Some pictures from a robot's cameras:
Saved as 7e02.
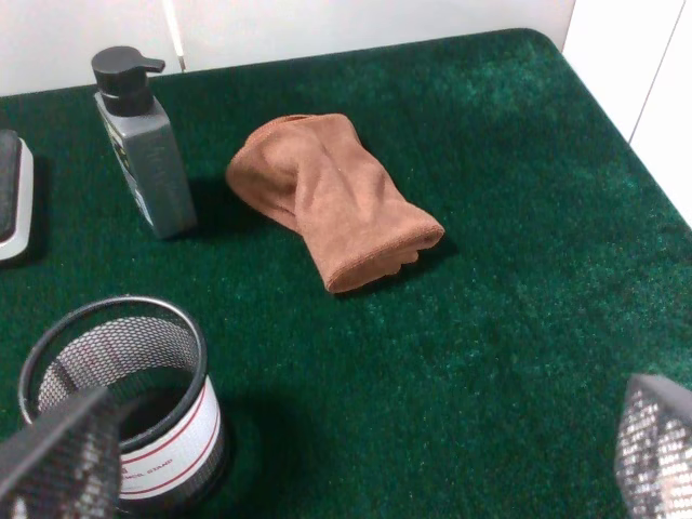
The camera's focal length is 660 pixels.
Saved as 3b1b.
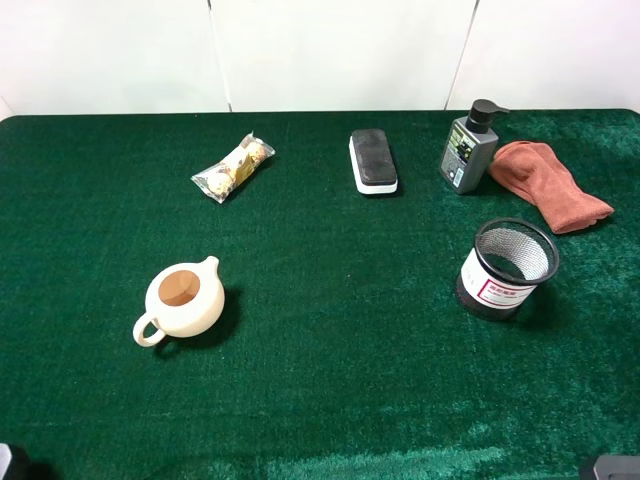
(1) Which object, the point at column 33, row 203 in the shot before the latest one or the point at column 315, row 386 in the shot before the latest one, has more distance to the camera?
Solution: The point at column 33, row 203 in the shot before the latest one.
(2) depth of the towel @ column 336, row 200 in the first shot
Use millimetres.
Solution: 482 millimetres.
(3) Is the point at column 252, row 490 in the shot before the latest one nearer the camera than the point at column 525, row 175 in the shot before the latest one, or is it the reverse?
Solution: The point at column 252, row 490 in the shot before the latest one.
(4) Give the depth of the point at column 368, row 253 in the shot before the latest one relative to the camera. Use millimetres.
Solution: 453 millimetres.
